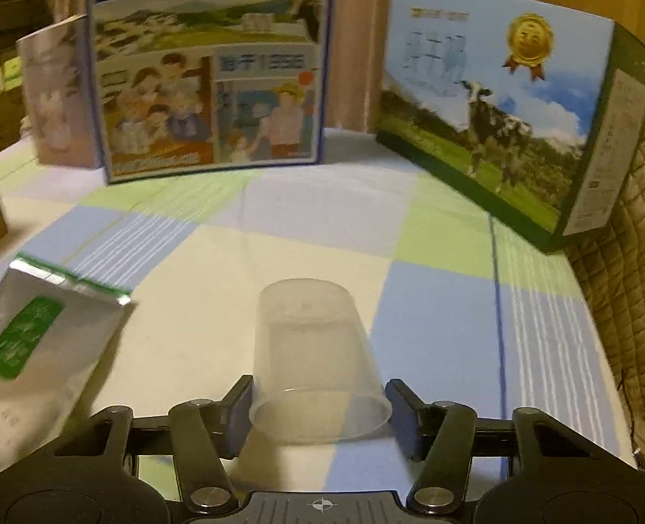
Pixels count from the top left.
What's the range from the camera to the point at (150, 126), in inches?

About 12.6 in from the camera.

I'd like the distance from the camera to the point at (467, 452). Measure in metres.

About 0.068 m.

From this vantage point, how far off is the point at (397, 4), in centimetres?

Estimated at 35.8 cm.

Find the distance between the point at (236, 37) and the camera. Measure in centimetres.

Close to 29.2 cm.

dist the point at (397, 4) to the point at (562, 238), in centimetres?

Estimated: 30.6 cm.

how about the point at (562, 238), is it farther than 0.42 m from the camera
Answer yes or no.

No.

